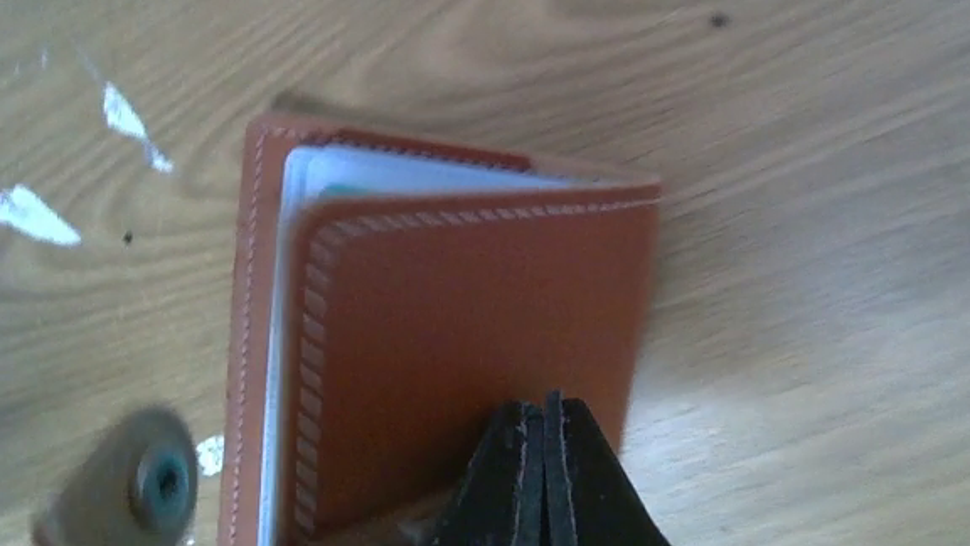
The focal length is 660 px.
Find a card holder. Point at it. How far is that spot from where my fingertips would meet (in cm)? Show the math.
Where the fingertips would meet: pixel (544, 438), depth ≈ 9.6 cm
Card holder: pixel (435, 309), depth ≈ 8.3 cm
Ahead = object depth − fingertip depth = 8.3 − 9.6 = -1.3 cm
Right of the fingertips ≈ -1.4 cm
Down from the fingertips ≈ -2.1 cm
Total distance = √(ahead² + right² + down²) = √((-1.3)² + (-1.4)² + (-2.1)²) = 2.8 cm
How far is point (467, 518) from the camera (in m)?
0.062
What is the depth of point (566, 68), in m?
0.128
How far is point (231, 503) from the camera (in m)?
0.147
